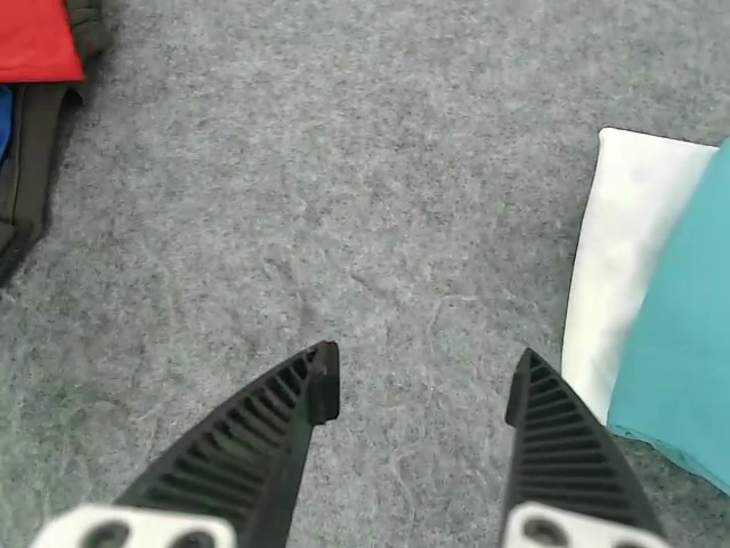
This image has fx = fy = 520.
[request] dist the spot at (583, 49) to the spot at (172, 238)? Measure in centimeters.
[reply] 23.9 centimeters
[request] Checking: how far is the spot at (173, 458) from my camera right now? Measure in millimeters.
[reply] 89 millimeters
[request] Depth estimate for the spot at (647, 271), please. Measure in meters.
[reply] 0.228 meters
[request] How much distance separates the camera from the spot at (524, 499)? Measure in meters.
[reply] 0.082 meters
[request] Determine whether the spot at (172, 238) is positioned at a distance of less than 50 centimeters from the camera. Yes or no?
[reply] yes
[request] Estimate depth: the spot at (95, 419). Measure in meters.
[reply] 0.270 meters
